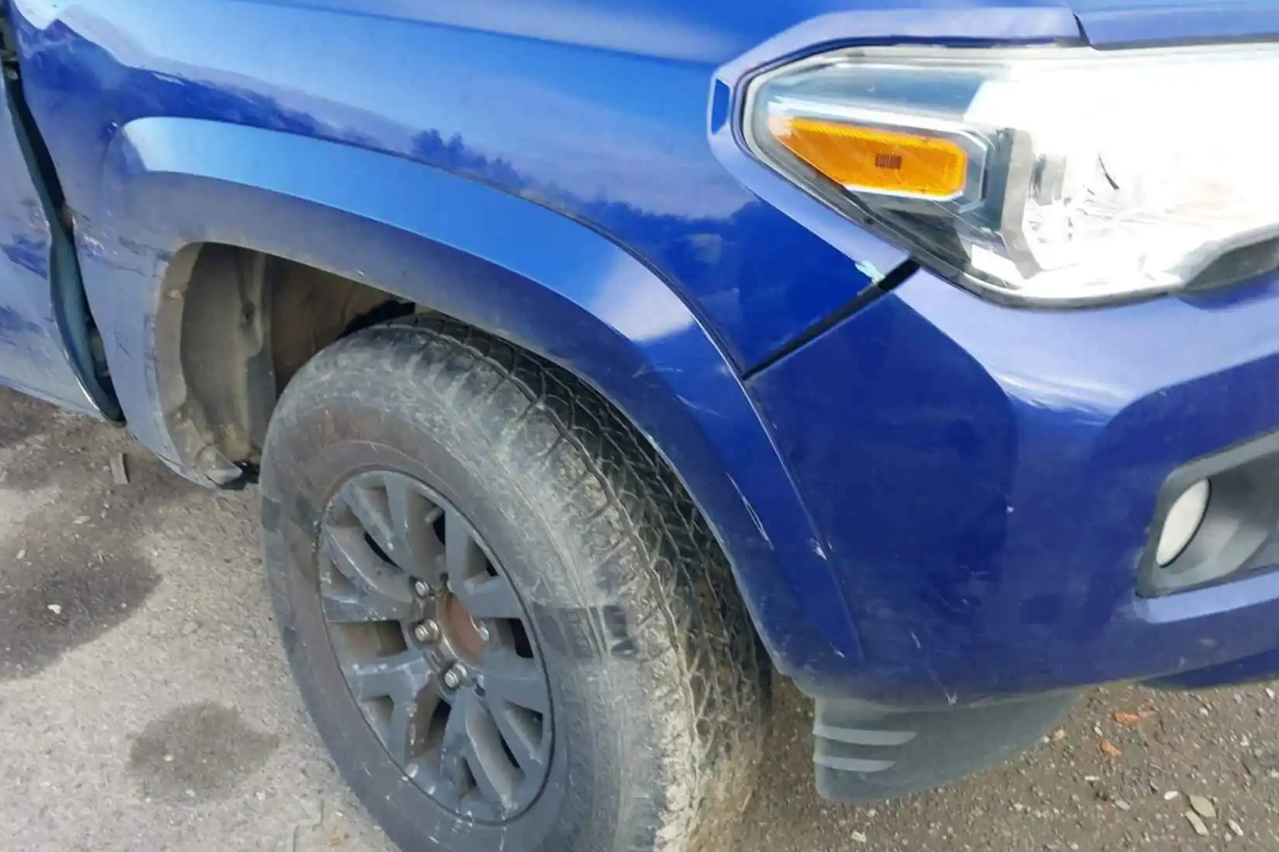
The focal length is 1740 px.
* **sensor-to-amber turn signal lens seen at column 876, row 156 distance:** 1.36m
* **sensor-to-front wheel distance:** 1.76m
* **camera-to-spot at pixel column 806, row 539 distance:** 1.45m
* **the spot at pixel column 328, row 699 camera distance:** 2.01m
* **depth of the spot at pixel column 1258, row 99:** 1.36m
